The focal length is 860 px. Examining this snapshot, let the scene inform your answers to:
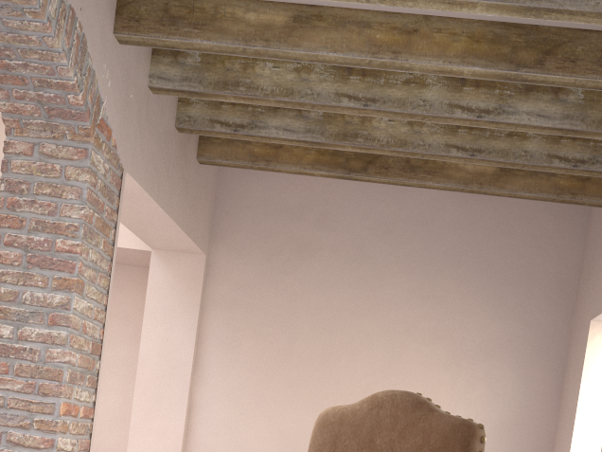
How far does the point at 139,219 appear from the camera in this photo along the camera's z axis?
5349 millimetres

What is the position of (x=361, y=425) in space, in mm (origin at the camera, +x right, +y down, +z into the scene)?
(143, 456, 1997)

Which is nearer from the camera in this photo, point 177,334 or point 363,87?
point 363,87

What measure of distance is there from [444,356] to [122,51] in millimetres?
2875

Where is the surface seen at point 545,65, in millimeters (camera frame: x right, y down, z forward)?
(1009, -625, 3901)

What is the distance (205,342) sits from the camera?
6058mm

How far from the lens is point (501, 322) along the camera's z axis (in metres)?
5.88

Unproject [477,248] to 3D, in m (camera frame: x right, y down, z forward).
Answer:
(1.19, 0.15, 6.02)

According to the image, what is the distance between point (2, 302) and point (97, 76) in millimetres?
1036

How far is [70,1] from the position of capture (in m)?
3.67

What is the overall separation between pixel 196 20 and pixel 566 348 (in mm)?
3232

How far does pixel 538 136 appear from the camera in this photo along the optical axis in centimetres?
494

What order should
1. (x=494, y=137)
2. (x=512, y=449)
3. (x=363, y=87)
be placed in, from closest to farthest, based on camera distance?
(x=363, y=87), (x=494, y=137), (x=512, y=449)

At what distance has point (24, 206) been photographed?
392cm

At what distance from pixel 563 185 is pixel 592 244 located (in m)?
0.54

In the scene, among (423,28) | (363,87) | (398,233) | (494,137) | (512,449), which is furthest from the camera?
(398,233)

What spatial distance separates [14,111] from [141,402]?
2577 mm

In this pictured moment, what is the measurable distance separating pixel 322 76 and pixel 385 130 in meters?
0.62

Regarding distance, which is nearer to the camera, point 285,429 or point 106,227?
point 106,227

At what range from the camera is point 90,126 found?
3924 millimetres

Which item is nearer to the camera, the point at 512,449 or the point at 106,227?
the point at 106,227

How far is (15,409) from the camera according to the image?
12.2 feet

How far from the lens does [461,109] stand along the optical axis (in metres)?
4.46
